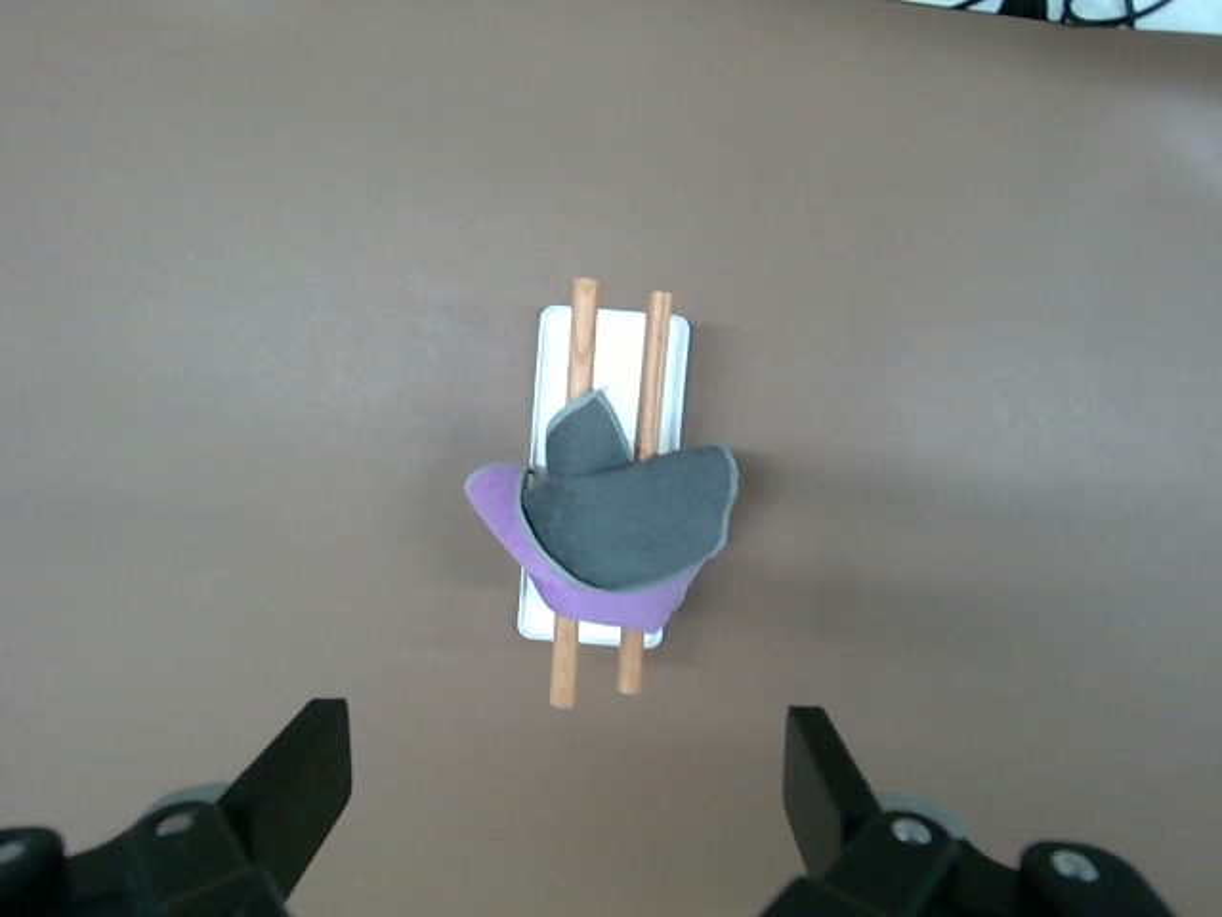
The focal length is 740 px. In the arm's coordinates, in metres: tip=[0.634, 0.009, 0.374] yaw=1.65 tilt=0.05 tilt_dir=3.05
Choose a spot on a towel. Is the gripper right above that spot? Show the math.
Towel: pixel (623, 528)
Spot straight below the gripper: (595, 565)
Offset right in the image ≈ 0.017 m
Offset up in the image ≈ 0.020 m
Image right, in the arm's axes = (cos(yaw), sin(yaw)) = (cos(1.65), sin(1.65)) = (-0.079, 0.997)
Image up, in the arm's axes = (-sin(yaw), cos(yaw)) = (-0.997, -0.079)
Move = offset right × image right + offset up × image up = 0.017 × (-0.079, 0.997) + 0.020 × (-0.997, -0.079) = (-0.021, 0.015) m
Target = tip + move = (0.634, 0.009) + (-0.021, 0.015) = (0.613, 0.024) m
Length of the move = √((-0.021)² + 0.015²) = 0.026 m
Lined up (within 0.02 m)? 0.026 ≥ 0.02, so no
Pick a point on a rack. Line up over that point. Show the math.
Rack: pixel (611, 354)
Spot straight below the gripper: (595, 565)
Offset right in the image ≈ 0.012 m
Offset up in the image ≈ 0.130 m
Image right, in the arm's axes = (cos(yaw), sin(yaw)) = (cos(1.65), sin(1.65)) = (-0.079, 0.997)
Image up, in the arm's axes = (-sin(yaw), cos(yaw)) = (-0.997, -0.079)
Move = offset right × image right + offset up × image up = 0.012 × (-0.079, 0.997) + 0.130 × (-0.997, -0.079) = (-0.131, 0.002) m
Target = tip + move = (0.634, 0.009) + (-0.131, 0.002) = (0.503, 0.011) m
Length of the move = √((-0.131)² + 0.002²) = 0.131 m
Lined up before moving (within 0.02 m)? 0.131 ≥ 0.02, so no
